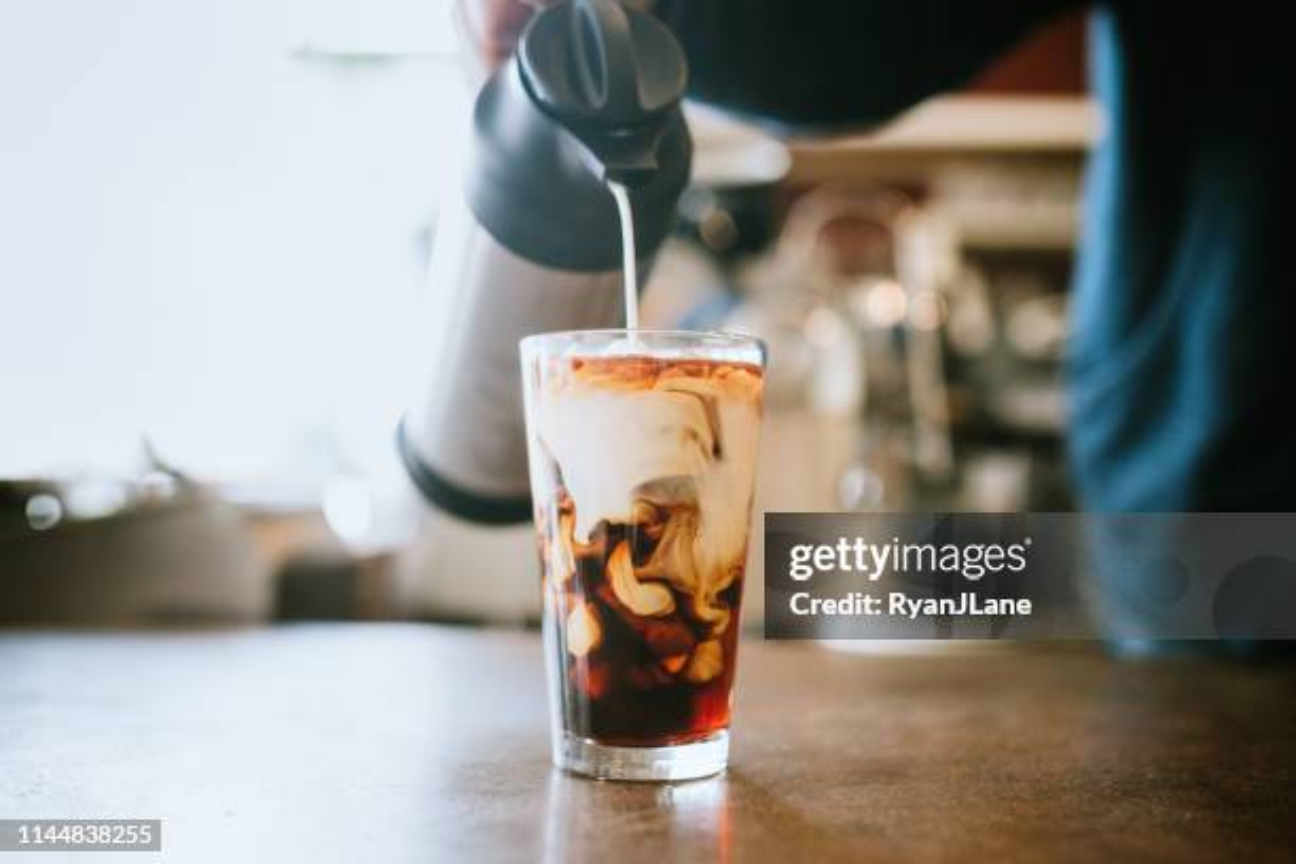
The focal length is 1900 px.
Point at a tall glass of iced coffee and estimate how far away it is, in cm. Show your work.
Position in the image: (640, 538)
Endpoints: (640, 776), (644, 331)
Apparent size = √((644 − 640)² + (776 − 331)²) = 445 px
True size ≈ 14.8 cm
Distance from the camera = focal length × true size ÷ apparent size = 1900 × 14.8 ÷ 445 = 63.2 cm
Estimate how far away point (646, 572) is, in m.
0.63
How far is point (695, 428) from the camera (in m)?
0.63
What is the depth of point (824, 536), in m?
0.82
